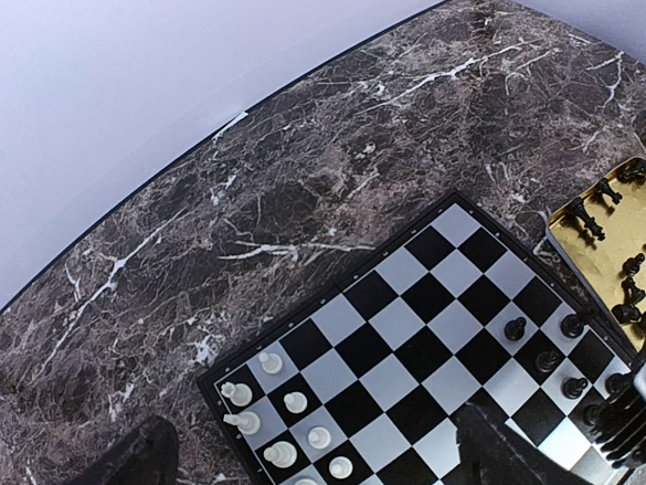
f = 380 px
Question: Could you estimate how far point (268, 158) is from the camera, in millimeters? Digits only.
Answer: 421

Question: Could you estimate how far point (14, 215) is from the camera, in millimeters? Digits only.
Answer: 366

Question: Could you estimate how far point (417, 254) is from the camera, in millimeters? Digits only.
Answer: 304

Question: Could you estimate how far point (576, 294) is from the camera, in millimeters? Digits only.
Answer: 255

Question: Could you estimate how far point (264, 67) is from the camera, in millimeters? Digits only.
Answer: 476

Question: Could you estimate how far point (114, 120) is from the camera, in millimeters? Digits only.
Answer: 392

